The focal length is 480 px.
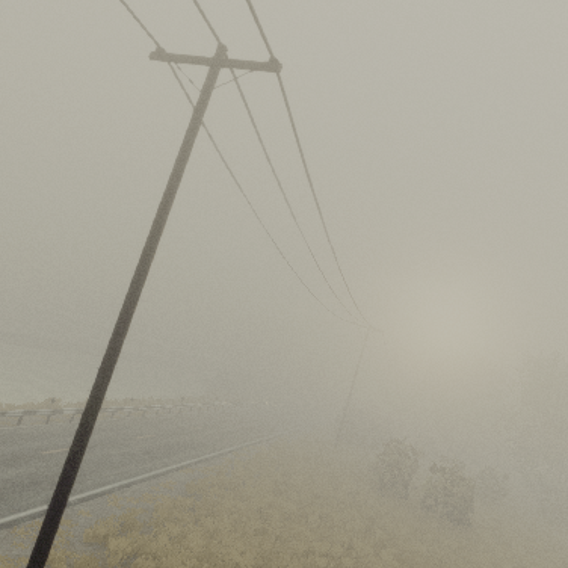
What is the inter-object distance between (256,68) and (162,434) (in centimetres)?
2623

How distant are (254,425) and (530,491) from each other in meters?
26.5

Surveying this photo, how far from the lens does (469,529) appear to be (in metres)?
27.2

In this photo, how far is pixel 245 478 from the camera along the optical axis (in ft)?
85.6

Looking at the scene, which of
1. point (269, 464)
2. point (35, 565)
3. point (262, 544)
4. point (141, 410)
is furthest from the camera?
point (141, 410)

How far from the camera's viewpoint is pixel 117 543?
45.3ft

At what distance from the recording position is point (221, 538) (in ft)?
57.5

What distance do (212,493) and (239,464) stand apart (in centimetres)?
574

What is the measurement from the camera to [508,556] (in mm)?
24655

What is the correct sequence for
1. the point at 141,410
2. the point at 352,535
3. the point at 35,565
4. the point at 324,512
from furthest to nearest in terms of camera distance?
the point at 141,410
the point at 324,512
the point at 352,535
the point at 35,565

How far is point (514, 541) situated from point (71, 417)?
26.4m

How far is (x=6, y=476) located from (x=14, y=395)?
64.7ft

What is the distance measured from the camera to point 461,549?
22.9m

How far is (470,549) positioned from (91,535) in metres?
18.5

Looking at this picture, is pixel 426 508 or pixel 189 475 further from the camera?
pixel 426 508

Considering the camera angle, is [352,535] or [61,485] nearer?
[61,485]

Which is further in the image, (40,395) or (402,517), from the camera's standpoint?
(40,395)
